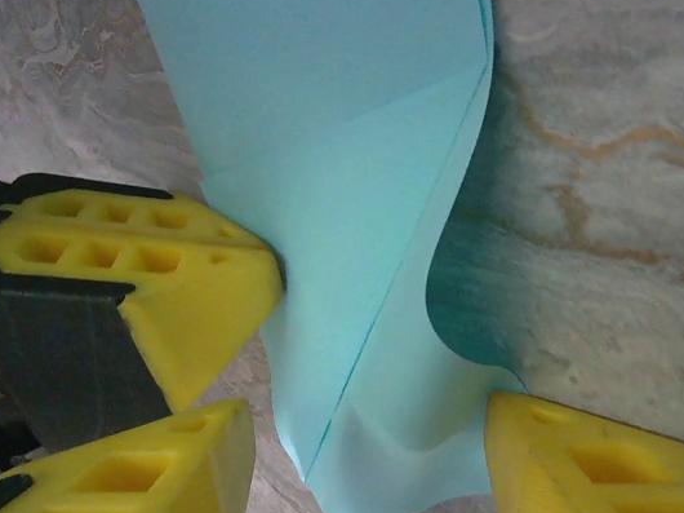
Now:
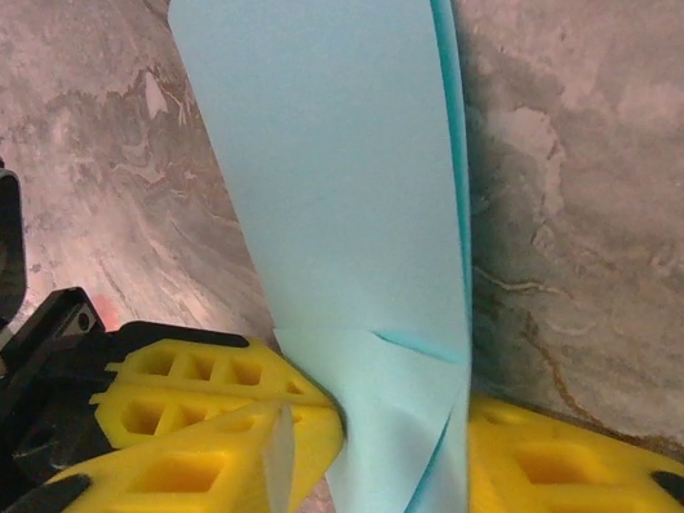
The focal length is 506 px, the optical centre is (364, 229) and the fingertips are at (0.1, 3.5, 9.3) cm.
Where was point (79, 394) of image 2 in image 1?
out of view
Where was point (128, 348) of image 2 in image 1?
[26, 194]
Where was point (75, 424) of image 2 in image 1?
out of view
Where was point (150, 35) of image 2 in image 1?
out of view
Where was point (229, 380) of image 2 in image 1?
[149, 223]
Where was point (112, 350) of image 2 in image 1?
[6, 195]
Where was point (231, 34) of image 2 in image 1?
out of view
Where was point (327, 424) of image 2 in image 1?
[260, 265]
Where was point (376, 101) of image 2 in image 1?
out of view
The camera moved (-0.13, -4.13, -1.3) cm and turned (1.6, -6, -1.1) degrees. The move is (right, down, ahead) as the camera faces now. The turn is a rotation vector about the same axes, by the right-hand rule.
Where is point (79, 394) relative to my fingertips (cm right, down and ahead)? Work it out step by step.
In image 1: out of view, so can't triangulate
Depth by eye: about 13.3 cm
Right of the camera = (x - centre x) * depth / focal length = (79 - 364) * 13.3 / 506 = -7.5 cm
Down from the camera = (y - centre y) * depth / focal length = (394 - 229) * 13.3 / 506 = 4.3 cm
Offset = (right, down, depth) - fingertips = (-7.5, 4.3, 13.3) - (0.1, 3.5, 9.3) = (-7.6, 0.8, 4.0) cm
Between the fingers? no
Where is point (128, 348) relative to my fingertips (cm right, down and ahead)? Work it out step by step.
In image 1: (26, 194)
Lens distortion: small
Corrected for the turn = (26, 194) rotated by (-1.6, 6, 1.1) degrees = (99, 204)
Parallax in y = 204 - 348 = -144 px
Pixels from centre = 204 - 229 = -25 px
Depth = (focal length * move down - pixels from centre * move ahead) / parallax = (506 * (-4.13) - (-25) * (-1.3)) / (-144) = (-2089.78 - 32.5) / (-144) = -2122.28 / (-144) = 14.7 cm
Right of the camera = (x - centre x) * depth / focal length = (128 - 364) * 14.7 / 506 = -6.9 cm
Down from the camera = (y - centre y) * depth / focal length = (348 - 229) * 14.7 / 506 = 3.5 cm
Offset = (right, down, depth) - fingertips = (-6.9, 3.5, 14.7) - (0.1, 3.5, 9.3) = (-7.0, 0.0, 5.4) cm
Between the fingers? no
